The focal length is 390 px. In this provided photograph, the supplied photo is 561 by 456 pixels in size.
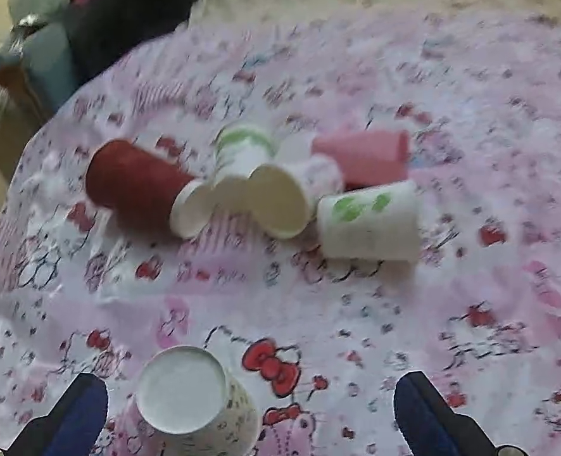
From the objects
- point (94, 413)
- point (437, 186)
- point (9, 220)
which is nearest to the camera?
point (94, 413)

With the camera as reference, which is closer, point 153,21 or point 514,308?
point 514,308

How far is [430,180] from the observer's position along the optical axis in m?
0.40

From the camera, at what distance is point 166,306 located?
0.33 meters

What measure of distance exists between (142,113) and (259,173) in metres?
0.36

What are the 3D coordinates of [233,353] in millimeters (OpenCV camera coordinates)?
(-36, 96, 288)

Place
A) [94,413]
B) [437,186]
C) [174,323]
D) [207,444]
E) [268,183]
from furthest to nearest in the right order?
[437,186]
[268,183]
[174,323]
[207,444]
[94,413]

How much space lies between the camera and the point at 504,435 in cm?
19.8

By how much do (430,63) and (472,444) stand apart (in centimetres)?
63.7

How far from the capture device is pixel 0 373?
0.906 ft

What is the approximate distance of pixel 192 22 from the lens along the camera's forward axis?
914mm

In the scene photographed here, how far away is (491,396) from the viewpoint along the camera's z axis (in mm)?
223

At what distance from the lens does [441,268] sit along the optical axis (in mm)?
319

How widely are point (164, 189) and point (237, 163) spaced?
0.246 feet

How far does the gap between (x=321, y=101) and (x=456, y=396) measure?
43.6 centimetres

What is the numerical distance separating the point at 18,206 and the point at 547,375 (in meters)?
0.65

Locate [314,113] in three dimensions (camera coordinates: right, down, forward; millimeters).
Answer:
(48, -159, 524)

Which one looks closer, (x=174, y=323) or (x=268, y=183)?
(x=174, y=323)

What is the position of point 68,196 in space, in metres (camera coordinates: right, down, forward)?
(-0.275, -0.048, 0.457)

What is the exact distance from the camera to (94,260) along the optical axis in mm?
389

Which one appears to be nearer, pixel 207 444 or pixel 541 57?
pixel 207 444

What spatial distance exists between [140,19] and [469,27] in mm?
910

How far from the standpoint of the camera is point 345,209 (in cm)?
31.1
